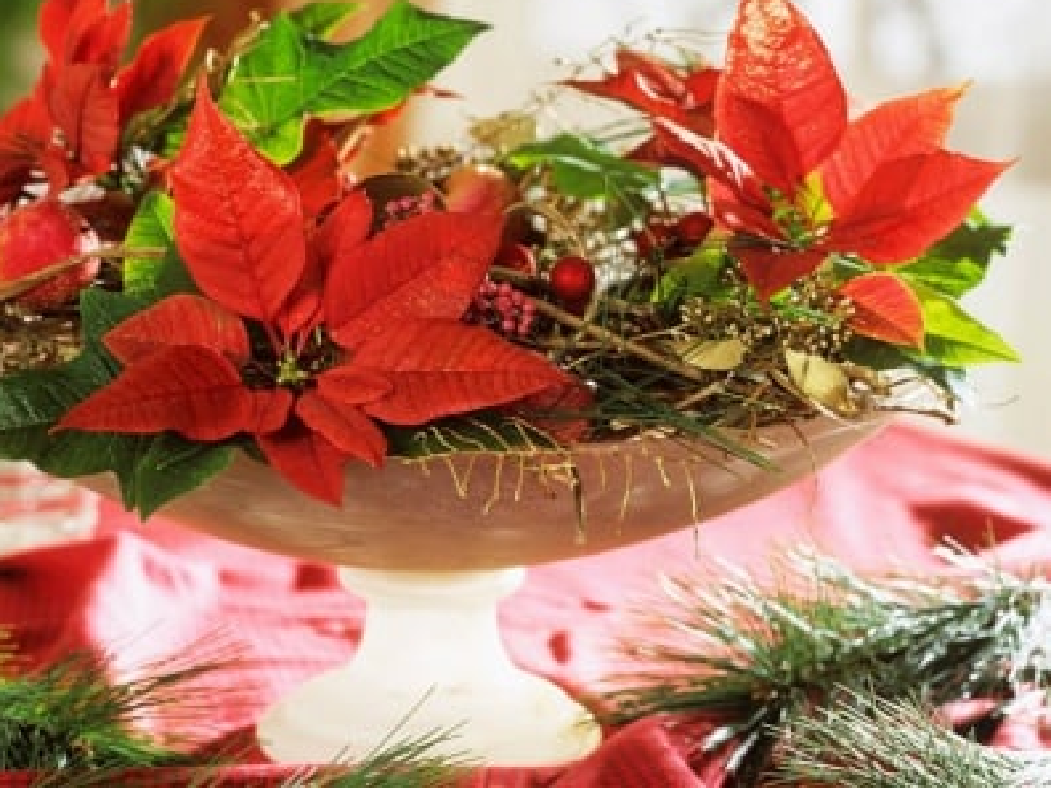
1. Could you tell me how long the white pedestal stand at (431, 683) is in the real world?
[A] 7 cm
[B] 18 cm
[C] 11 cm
[C] 11 cm
